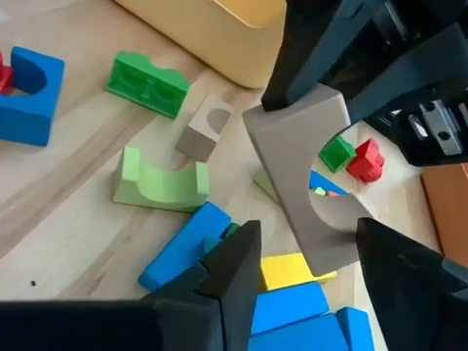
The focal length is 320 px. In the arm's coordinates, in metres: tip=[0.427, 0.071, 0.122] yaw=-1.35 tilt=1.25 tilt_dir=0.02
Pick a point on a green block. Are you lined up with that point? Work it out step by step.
Green block: pixel (152, 86)
Where the gripper would land if it went straight down: (306, 230)
Gap right in the picture ≈ -0.082 m
Gap up in the picture ≈ 0.187 m
Picture right, in the arm's axes = (cos(yaw), sin(yaw)) = (cos(-1.35), sin(-1.35)) = (0.219, -0.976)
Picture up, in the arm's axes = (-sin(yaw), cos(yaw)) = (0.976, 0.219)
Move = gap right × picture right + gap up × picture up = -0.082 × (0.219, -0.976) + 0.187 × (0.976, 0.219) = (0.165, 0.121) m
Goal = tip + move = (0.427, 0.071) + (0.165, 0.121) = (0.592, 0.192) m
Distance to move = √(0.165² + 0.121²) = 0.205 m
Lined up (within 0.02 m)? 0.205 ≥ 0.02, so no
